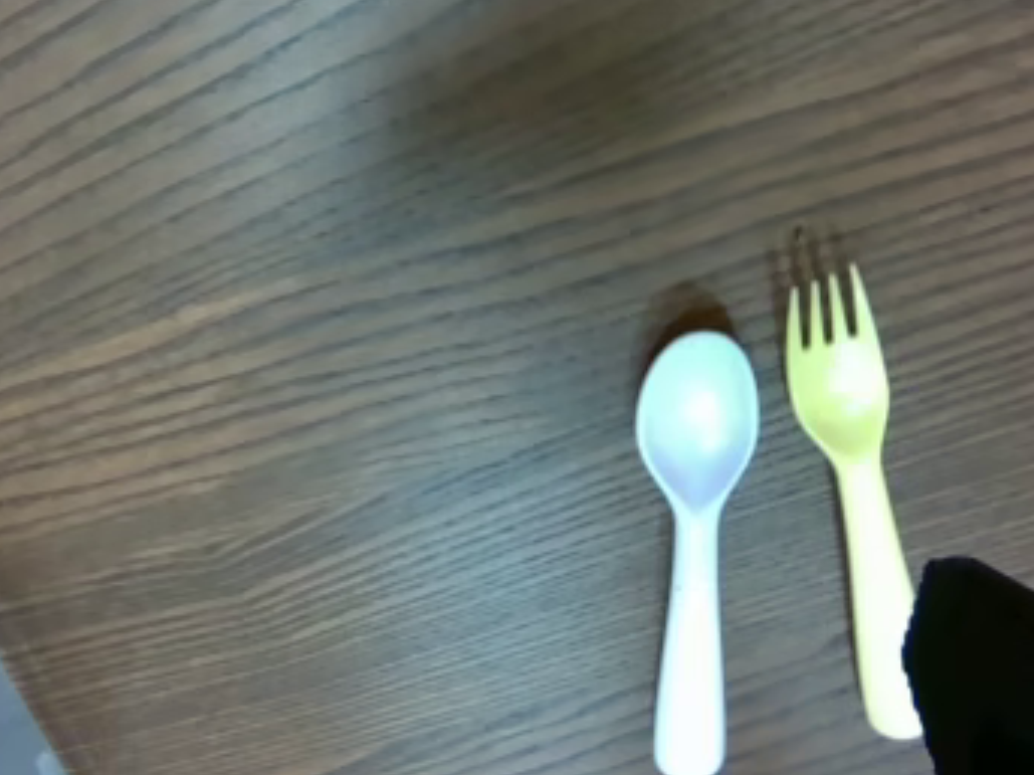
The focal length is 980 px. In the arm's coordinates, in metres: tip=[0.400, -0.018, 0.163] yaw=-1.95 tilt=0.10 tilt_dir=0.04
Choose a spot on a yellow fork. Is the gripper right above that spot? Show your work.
Yellow fork: at (845, 468)
Where the gripper would land: (458, 172)
Error right in the image ≈ 0.107 m
Error up in the image ≈ -0.079 m
Image right, in the arm's axes = (cos(yaw), sin(yaw)) = (cos(-1.95), sin(-1.95)) = (-0.370, -0.929)
Image up, in the arm's axes = (-sin(yaw), cos(yaw)) = (0.929, -0.370)
Move = error right × image right + error up × image up = 0.107 × (-0.370, -0.929) + (-0.079) × (0.929, -0.370) = (-0.113, -0.070) m
Goal = tip + move = (0.400, -0.018) + (-0.113, -0.070) = (0.287, -0.088) m
Distance to move = √((-0.113)² + (-0.070)²) = 0.133 m
Lined up (within 0.02 m)? 0.133 ≥ 0.02, so no
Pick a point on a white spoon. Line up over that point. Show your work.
White spoon: at (697, 532)
Where the gripper would land: (458, 172)
Error right in the image ≈ 0.069 m
Error up in the image ≈ -0.101 m
Image right, in the arm's axes = (cos(yaw), sin(yaw)) = (cos(-1.95), sin(-1.95)) = (-0.370, -0.929)
Image up, in the arm's axes = (-sin(yaw), cos(yaw)) = (0.929, -0.370)
Move = error right × image right + error up × image up = 0.069 × (-0.370, -0.929) + (-0.101) × (0.929, -0.370) = (-0.119, -0.027) m
Goal = tip + move = (0.400, -0.018) + (-0.119, -0.027) = (0.281, -0.045) m
Distance to move = √((-0.119)² + (-0.027)²) = 0.122 m
Lined up before moving (within 0.02 m)? 0.122 ≥ 0.02, so no
